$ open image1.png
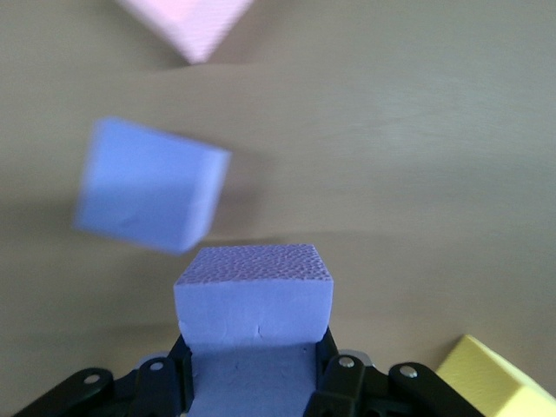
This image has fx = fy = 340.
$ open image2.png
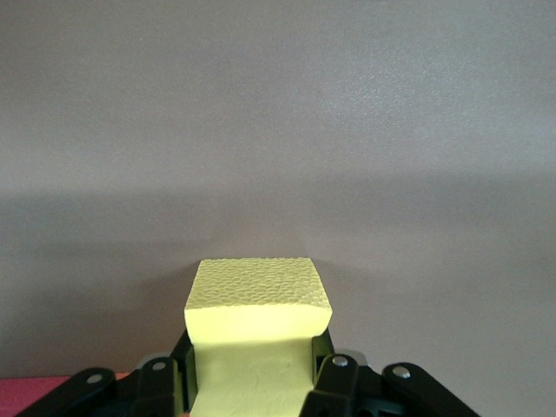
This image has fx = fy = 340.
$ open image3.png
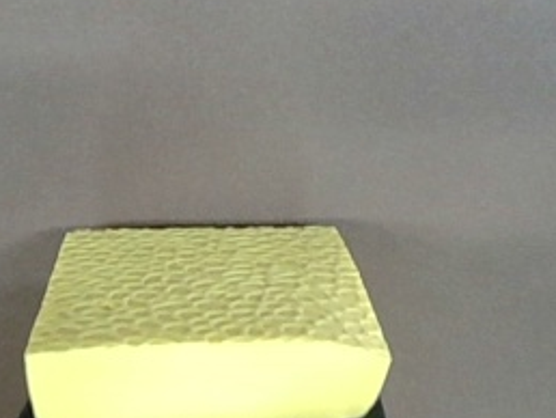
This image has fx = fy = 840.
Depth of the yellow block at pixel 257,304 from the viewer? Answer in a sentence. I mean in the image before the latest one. From the look of it, the yellow block at pixel 257,304 is 125 mm from the camera.
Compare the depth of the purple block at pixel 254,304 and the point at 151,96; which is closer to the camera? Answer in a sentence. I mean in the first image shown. Of the purple block at pixel 254,304 and the point at 151,96, the camera is closer to the purple block at pixel 254,304.
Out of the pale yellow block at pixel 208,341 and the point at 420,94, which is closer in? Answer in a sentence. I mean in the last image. Weighing the pale yellow block at pixel 208,341 against the point at 420,94 for camera distance, the nearer is the pale yellow block at pixel 208,341.
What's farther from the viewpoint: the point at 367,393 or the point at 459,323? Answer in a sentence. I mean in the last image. Given the point at 367,393 and the point at 459,323, the farther one from the lens is the point at 459,323.
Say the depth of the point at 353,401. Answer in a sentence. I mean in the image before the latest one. The point at 353,401 sits 92 mm from the camera.
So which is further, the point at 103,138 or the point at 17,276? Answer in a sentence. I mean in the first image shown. Between the point at 103,138 and the point at 17,276, the one lying at greater depth is the point at 17,276.
